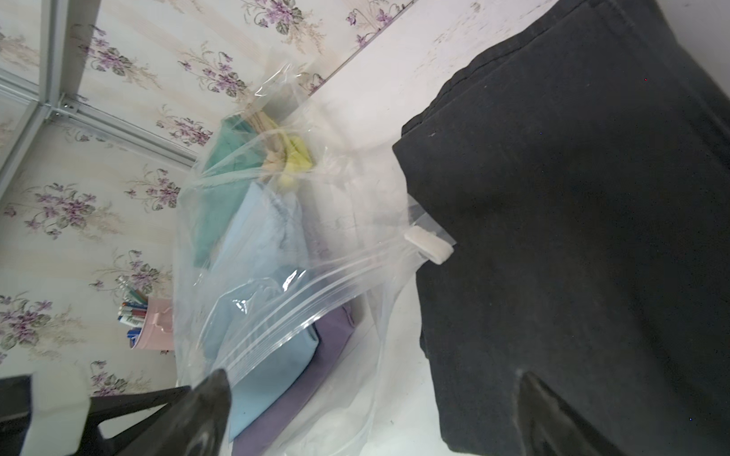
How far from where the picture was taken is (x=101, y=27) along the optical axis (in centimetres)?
53.6

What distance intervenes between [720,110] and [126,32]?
78.7cm

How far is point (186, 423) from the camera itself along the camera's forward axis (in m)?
0.079

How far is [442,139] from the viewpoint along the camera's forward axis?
0.898 feet

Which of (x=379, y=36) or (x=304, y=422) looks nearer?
(x=304, y=422)

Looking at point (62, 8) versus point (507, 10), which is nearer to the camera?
point (507, 10)

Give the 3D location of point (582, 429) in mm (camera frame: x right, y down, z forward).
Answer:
(49, 43, 70)

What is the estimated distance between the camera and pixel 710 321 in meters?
0.143

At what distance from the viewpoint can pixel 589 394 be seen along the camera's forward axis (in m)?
0.167

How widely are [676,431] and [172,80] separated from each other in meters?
0.837

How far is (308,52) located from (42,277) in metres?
0.689

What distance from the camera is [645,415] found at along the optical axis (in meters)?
0.152

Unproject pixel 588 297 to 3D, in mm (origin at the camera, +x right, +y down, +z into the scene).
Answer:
(127, 37, 174)

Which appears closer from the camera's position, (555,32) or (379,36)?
(555,32)

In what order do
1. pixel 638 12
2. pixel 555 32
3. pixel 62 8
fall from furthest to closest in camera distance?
pixel 62 8
pixel 555 32
pixel 638 12

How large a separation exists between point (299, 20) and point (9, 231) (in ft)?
2.269

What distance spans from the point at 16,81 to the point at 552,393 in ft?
3.292

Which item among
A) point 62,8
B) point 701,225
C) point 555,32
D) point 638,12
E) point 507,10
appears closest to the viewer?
point 701,225

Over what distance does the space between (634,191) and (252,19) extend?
587 millimetres

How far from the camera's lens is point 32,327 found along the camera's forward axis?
60.2 cm

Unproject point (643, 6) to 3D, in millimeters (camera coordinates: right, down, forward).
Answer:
(175, -130, 184)

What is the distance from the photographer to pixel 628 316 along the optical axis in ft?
0.531

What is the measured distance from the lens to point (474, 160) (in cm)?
24.3
